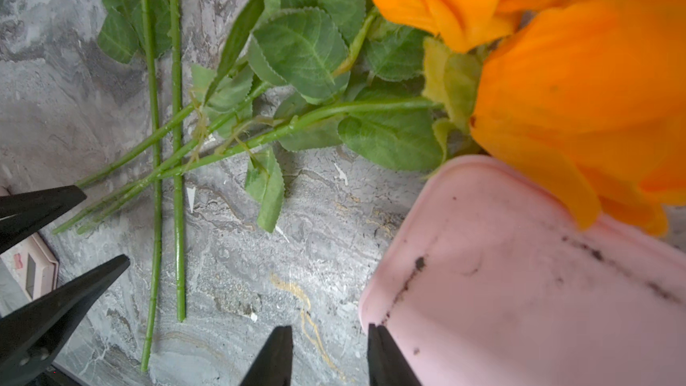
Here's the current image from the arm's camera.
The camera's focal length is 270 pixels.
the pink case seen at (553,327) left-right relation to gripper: right
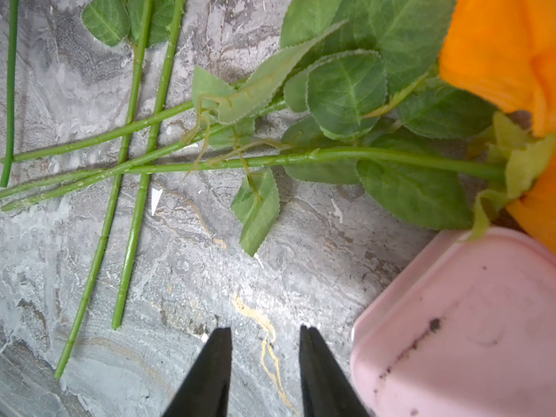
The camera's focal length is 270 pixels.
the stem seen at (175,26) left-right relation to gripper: left
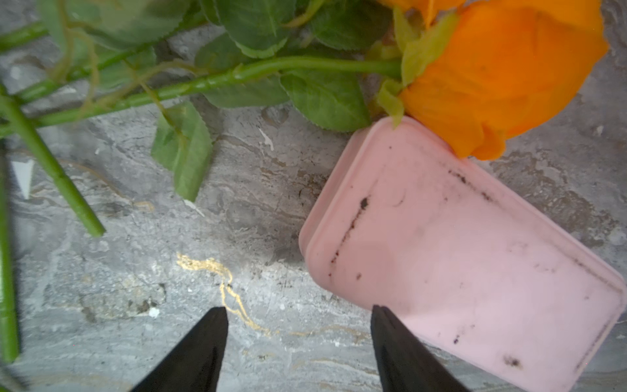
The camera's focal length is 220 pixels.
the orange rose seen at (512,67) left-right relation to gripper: right
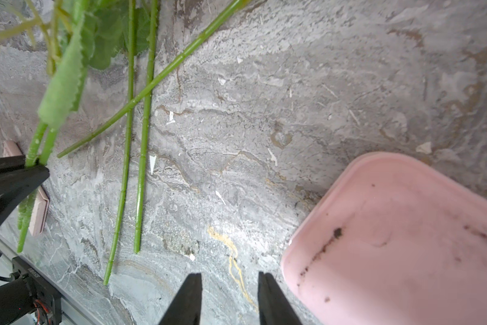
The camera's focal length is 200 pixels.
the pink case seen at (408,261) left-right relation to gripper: right
